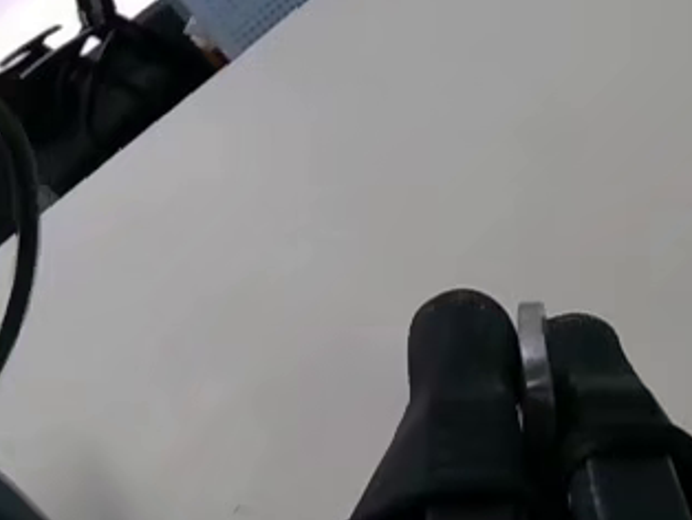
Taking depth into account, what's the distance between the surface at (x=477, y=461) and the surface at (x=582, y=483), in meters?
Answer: 0.009 meters
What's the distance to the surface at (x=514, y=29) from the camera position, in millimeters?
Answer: 399 millimeters
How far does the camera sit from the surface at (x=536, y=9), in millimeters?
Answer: 402 millimeters
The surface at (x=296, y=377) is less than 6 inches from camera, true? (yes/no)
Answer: no
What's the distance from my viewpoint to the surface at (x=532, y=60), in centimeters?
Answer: 36.6 centimeters
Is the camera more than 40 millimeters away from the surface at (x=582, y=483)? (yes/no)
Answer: yes
